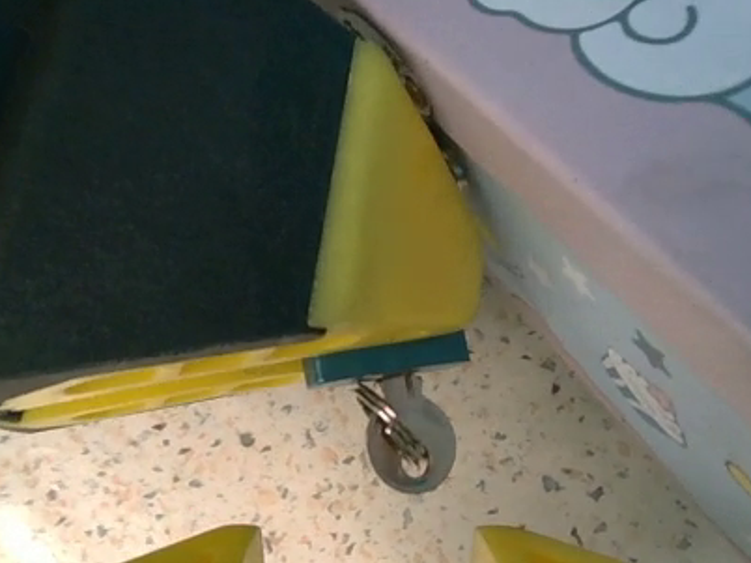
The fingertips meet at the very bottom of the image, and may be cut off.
Question: Side of the tin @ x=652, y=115 with respect to the end effector: left or right?
(A) right (B) left
Answer: A

Question: How long is a straight line from the fingertips to the tiny padlock?
(A) 3.9 centimeters (B) 8.5 centimeters (C) 2.6 centimeters (D) 5.7 centimeters
Answer: C

